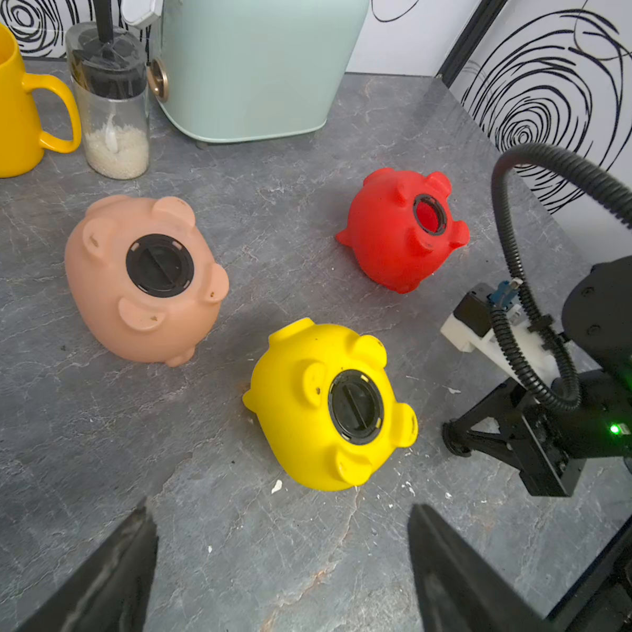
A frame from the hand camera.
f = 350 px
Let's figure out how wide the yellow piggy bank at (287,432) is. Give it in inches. 3.7in
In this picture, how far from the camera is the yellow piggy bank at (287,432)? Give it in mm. 232mm
